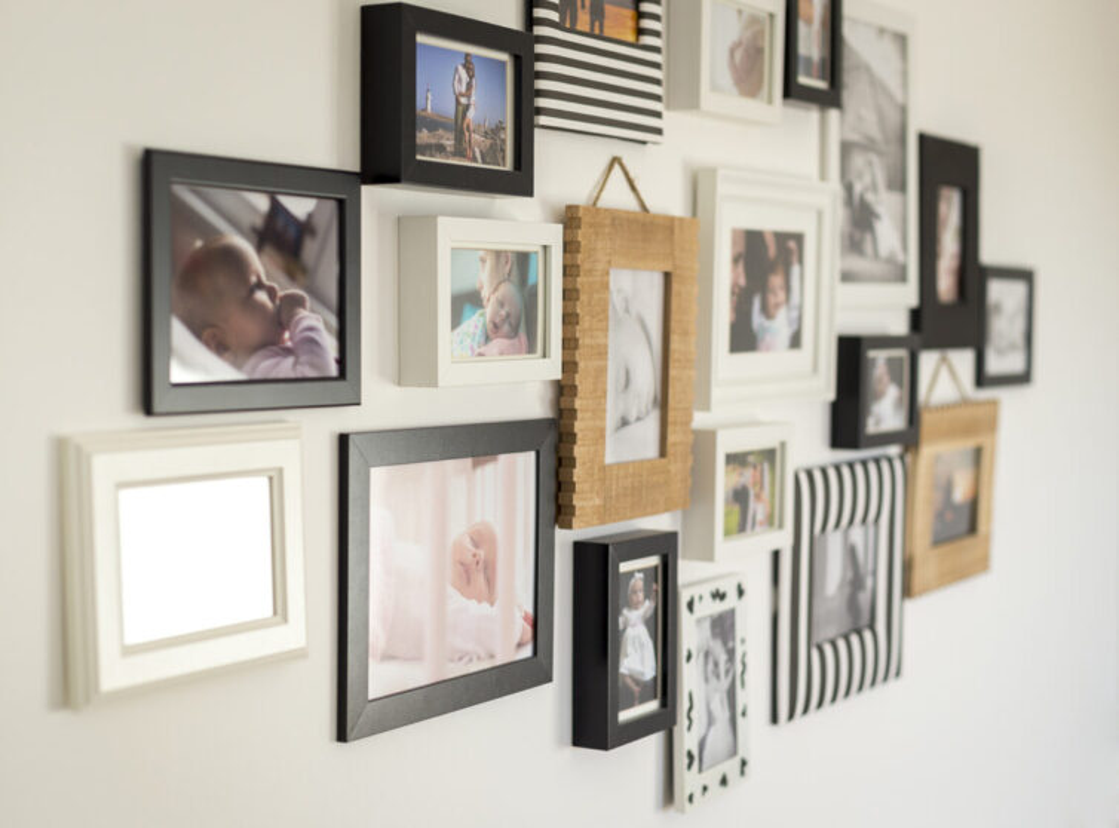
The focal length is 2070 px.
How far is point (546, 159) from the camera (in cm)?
144.7
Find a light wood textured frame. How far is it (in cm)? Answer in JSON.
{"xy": [588, 362], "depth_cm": 146.1}
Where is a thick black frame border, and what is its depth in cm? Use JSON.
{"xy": [358, 572], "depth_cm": 129.7}
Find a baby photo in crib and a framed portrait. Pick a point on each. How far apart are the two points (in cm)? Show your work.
Baby photo in crib: at (451, 569), depth ≈ 136.8 cm
Framed portrait: at (442, 569), depth ≈ 136.2 cm
Gap in the image plane ≈ 0.6 cm
Depth gap = 136.8 - 136.2 = 0.6 cm
Straight-line distance = √(gap in the image plane² + depth gap²) = √(0.6² + 0.6²) = 0.8 cm
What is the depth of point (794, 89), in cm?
168.8
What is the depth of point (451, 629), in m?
1.370
